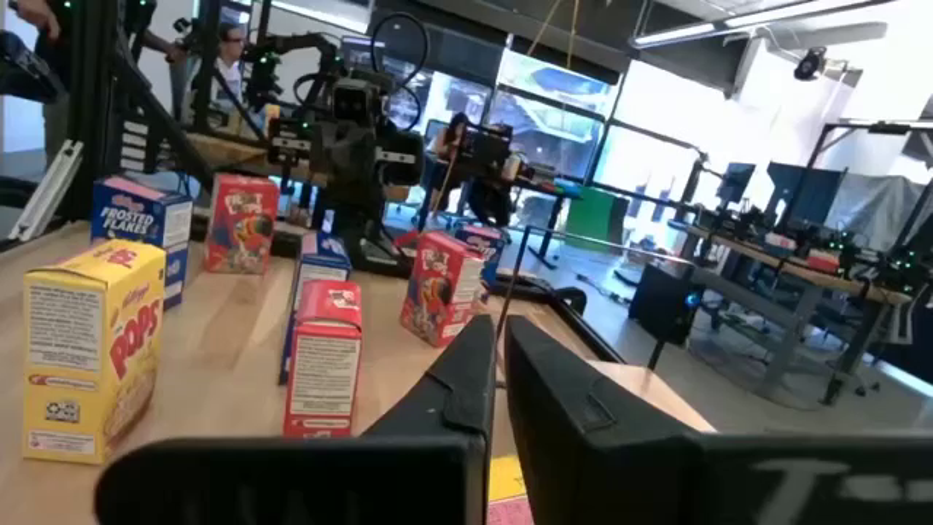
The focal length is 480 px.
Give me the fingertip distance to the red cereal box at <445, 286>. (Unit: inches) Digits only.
17.7
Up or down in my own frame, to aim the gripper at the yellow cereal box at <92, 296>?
down
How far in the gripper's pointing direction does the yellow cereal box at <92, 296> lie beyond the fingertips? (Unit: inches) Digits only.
5.3
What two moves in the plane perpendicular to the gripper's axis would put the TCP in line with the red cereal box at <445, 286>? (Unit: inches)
1.4 to the left; 6.7 down
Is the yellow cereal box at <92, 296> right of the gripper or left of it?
left
